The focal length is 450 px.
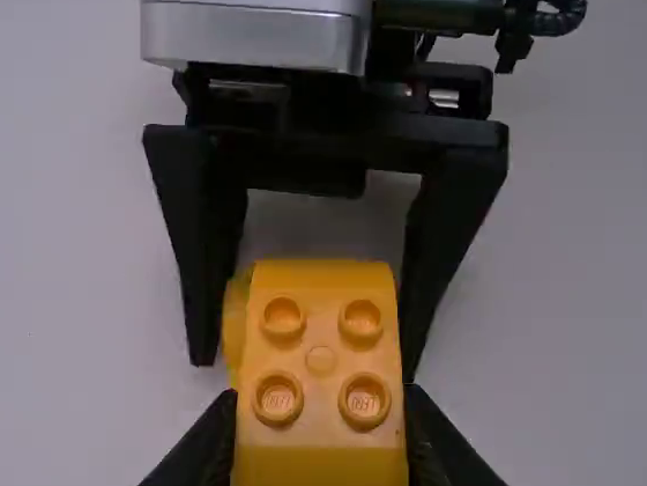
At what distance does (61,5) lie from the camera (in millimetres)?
331

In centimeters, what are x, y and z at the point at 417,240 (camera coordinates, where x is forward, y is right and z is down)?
(14.1, 2.9, -0.1)

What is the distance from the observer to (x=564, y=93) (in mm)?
260

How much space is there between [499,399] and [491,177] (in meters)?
0.084

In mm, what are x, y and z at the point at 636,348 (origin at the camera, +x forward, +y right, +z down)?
(173, 120, 41)

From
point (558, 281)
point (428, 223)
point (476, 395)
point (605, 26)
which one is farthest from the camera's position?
point (605, 26)

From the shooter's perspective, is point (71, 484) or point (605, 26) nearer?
point (71, 484)

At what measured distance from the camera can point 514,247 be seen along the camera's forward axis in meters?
0.200

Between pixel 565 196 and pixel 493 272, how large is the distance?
0.060 metres

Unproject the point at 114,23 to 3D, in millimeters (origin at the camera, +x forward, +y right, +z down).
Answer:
(313, -146, -153)

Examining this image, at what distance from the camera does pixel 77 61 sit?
289 millimetres

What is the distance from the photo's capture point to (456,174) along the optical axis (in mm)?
130

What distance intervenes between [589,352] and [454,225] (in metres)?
0.088

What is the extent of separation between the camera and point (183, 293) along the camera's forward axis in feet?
0.483

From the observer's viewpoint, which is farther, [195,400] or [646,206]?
[646,206]

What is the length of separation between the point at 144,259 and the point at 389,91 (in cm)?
13.0

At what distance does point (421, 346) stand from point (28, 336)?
15.6cm

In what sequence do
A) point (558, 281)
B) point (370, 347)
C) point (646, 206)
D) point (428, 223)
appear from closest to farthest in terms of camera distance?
point (370, 347) → point (428, 223) → point (558, 281) → point (646, 206)

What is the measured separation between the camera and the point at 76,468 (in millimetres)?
152

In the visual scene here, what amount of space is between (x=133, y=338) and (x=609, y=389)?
18.2 cm

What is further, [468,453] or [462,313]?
[462,313]

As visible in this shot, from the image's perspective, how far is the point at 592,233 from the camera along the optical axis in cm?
20.4

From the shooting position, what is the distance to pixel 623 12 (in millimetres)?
306
